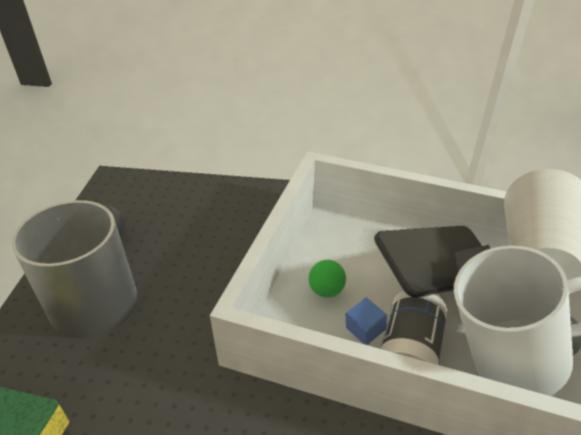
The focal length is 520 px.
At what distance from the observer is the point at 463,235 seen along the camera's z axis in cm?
56.4

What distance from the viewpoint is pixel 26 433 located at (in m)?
0.411

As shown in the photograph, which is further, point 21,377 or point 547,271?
point 21,377

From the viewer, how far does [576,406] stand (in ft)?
1.228

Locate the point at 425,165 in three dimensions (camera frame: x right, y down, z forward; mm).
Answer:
(603, -234, 2294)

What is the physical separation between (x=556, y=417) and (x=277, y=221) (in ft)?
0.982

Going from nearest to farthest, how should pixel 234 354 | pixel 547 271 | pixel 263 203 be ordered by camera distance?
pixel 547 271 < pixel 234 354 < pixel 263 203

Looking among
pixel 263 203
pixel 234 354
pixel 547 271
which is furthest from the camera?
pixel 263 203

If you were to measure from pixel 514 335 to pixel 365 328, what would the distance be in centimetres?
12.7

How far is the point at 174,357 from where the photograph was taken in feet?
1.642

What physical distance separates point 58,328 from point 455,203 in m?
0.435

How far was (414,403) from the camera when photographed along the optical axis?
16.69 inches

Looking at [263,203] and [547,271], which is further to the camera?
[263,203]

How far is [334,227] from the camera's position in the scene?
63.0 centimetres

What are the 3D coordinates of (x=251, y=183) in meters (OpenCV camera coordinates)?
(-0.053, -0.046, 0.701)

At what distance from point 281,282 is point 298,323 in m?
0.058

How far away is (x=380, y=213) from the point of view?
0.629 metres

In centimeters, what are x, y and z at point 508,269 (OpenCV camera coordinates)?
(18.8, 4.5, 43.9)

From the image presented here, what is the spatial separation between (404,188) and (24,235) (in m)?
0.393

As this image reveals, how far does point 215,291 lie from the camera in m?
0.561

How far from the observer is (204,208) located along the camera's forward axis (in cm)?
66.3

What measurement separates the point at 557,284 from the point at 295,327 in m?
0.214
